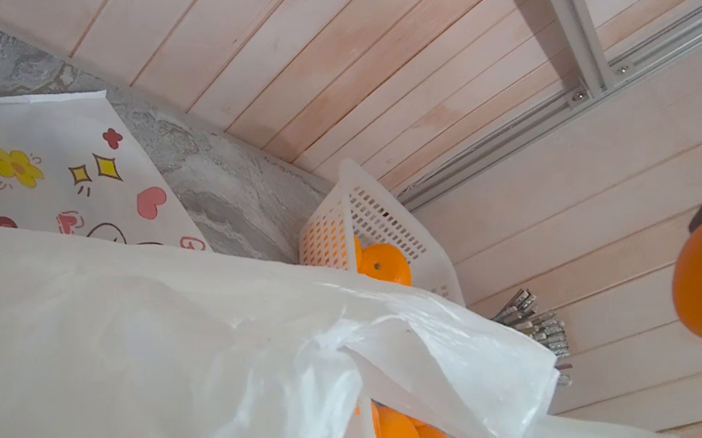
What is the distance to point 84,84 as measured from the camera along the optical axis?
1.384 feet

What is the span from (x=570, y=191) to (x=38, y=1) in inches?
29.04

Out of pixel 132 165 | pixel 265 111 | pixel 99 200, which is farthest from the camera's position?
pixel 265 111

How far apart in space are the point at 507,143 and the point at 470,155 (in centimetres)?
5.9

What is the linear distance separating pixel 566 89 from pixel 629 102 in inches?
3.31

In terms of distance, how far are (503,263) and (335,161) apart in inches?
12.38

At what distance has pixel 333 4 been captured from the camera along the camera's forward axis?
1.752ft

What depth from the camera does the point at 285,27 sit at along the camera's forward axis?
531 millimetres

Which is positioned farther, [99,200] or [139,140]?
[139,140]

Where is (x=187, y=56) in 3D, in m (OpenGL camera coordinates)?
(-0.179, 0.164, -0.509)

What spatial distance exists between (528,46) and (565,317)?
1.207ft

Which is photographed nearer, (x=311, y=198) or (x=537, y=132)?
(x=311, y=198)

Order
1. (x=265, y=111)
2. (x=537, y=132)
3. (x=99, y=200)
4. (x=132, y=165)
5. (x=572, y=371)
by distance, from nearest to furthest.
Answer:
1. (x=99, y=200)
2. (x=132, y=165)
3. (x=265, y=111)
4. (x=572, y=371)
5. (x=537, y=132)

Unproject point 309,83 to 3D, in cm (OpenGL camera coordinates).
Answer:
(-5.7, 15.7, -61.1)

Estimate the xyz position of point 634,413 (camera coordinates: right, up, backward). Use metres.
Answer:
(0.372, -0.248, -0.703)

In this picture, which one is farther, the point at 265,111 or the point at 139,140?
the point at 265,111

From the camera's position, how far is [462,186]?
34.79 inches

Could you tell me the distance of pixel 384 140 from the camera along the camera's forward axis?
0.763 metres

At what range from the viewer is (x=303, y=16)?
1.737 ft

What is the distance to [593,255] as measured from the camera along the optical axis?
2.514 ft

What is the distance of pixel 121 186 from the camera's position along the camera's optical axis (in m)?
0.398

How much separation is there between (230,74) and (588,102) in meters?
0.542

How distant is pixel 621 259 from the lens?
29.50 inches
